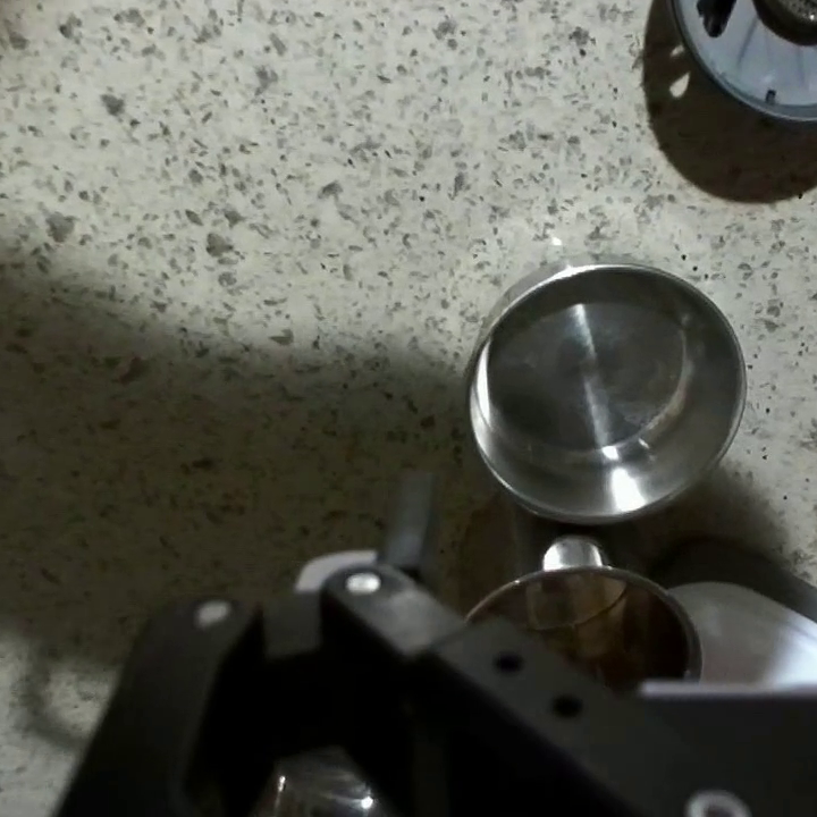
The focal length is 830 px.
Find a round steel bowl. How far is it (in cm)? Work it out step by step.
Pixel: (607, 370)
Edge pixels: (468, 393), (743, 393)
Size in pixels = 743 - 468 = 275 px
Actual size ≈ 11.2 cm
Distance from the camera = focal length * actual size / size in pixels = 830 * 11.2 / 275 = 33.8 cm
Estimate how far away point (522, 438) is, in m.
0.366
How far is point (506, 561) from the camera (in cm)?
40.4
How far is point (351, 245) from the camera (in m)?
0.331
